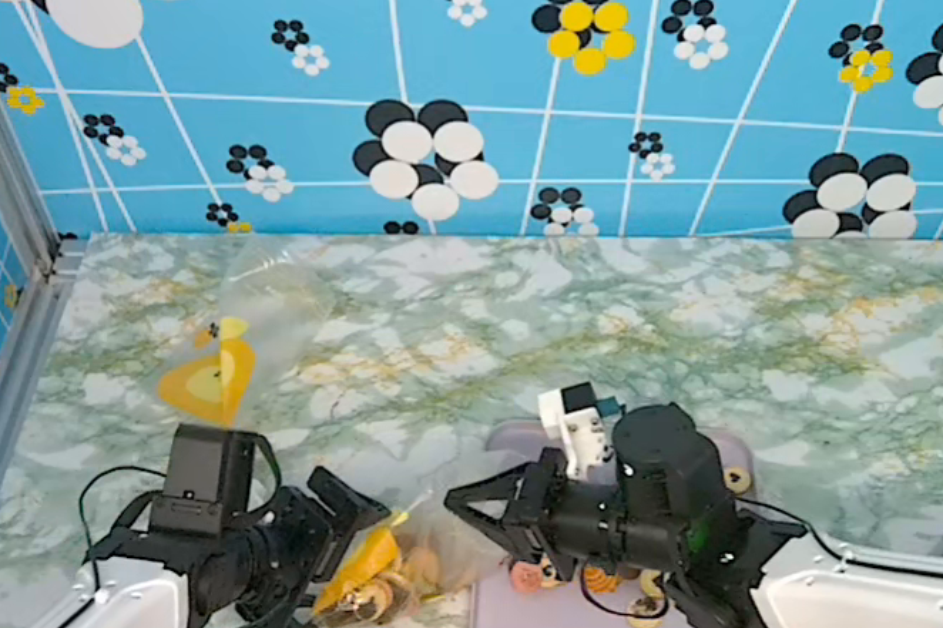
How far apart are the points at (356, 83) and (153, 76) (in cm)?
21.2
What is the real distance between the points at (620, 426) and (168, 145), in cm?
68.6
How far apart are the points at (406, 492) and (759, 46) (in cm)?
57.6
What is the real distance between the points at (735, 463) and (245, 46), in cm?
64.8
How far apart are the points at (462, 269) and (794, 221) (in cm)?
40.3
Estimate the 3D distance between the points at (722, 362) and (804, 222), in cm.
24.2
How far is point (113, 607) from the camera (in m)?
0.583
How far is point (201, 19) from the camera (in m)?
1.043
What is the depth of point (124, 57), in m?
1.073
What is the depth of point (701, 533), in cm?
70.2
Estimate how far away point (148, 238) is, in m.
1.244
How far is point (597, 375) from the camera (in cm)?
111.7
